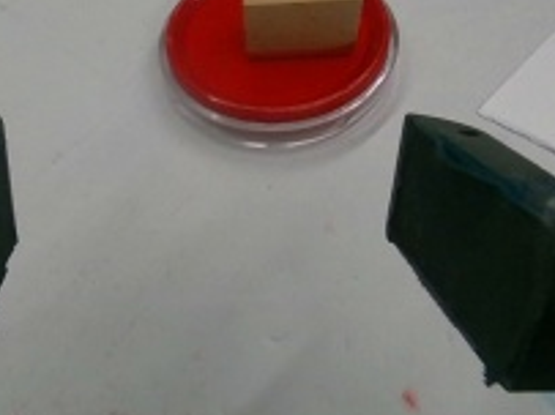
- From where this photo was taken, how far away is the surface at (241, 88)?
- 7.5 inches
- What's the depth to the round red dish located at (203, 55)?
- 7.9 inches
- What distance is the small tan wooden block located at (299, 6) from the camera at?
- 7.1 inches
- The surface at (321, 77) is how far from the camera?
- 7.7 inches
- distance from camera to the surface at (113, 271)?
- 6.9 inches
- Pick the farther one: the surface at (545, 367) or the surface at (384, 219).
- the surface at (384, 219)
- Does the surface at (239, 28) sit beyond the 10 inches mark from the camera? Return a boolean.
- false
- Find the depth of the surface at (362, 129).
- 7.9 inches
